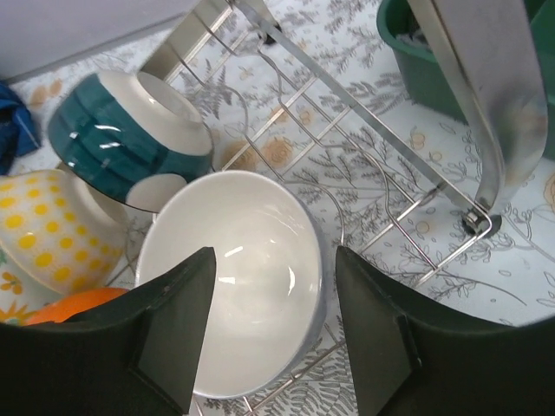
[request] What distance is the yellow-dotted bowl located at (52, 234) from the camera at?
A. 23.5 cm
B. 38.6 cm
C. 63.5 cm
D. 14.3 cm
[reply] A. 23.5 cm
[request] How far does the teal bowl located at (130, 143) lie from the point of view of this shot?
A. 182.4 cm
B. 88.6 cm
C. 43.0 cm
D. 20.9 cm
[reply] D. 20.9 cm
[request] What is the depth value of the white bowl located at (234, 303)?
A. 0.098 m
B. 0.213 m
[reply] B. 0.213 m
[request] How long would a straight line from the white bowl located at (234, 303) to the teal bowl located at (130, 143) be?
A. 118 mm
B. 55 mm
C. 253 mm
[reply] A. 118 mm
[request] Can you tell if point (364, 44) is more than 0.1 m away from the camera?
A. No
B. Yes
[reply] B. Yes
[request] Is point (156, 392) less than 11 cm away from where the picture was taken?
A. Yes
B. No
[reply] A. Yes
